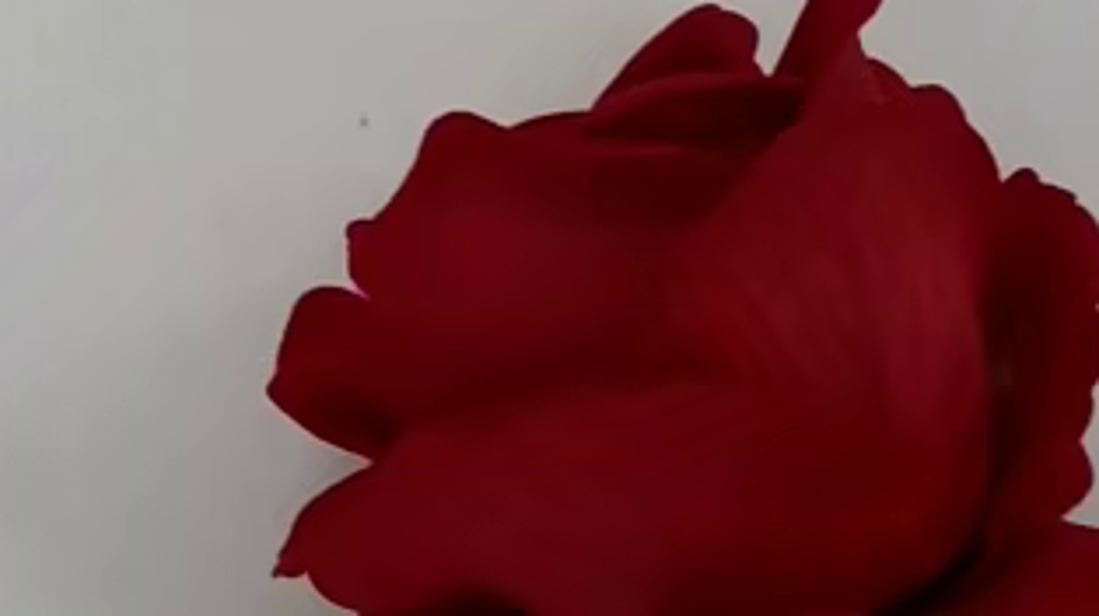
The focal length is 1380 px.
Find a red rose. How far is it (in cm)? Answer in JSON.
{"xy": [705, 372], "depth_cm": 10.8}
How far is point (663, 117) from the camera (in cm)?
11.9
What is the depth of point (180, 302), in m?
0.17
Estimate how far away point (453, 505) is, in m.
0.11
